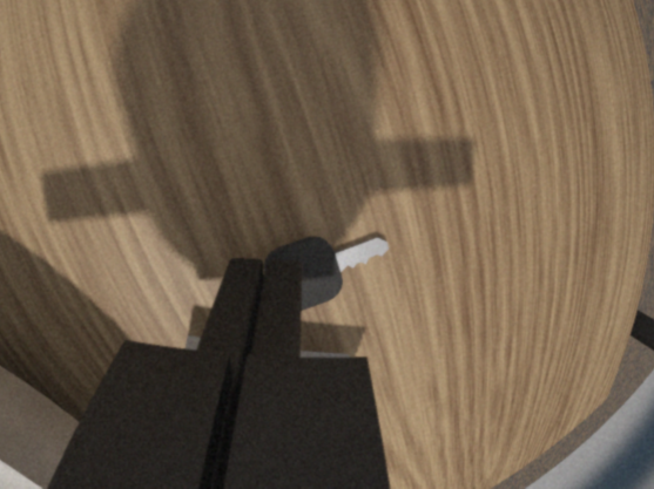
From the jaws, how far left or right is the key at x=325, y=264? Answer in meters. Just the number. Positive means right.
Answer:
0.018
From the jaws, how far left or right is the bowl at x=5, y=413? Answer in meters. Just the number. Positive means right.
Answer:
-0.076
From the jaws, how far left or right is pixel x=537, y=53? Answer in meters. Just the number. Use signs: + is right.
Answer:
0.108
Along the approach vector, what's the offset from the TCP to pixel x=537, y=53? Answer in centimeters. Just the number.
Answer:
4.4
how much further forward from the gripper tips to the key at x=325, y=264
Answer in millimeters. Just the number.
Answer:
13
